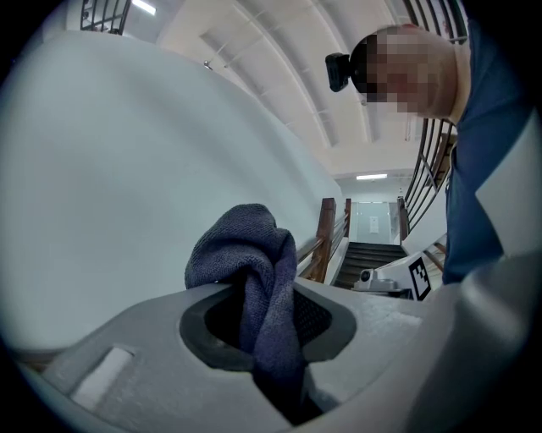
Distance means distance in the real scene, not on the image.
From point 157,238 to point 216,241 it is 32.9 centimetres.
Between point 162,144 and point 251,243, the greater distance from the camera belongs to point 162,144.
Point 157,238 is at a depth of 27.9 centimetres.
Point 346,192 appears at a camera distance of 485.7 centimetres.
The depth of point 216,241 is 9.2 centimetres.
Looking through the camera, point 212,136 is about 40.1 centimetres away.
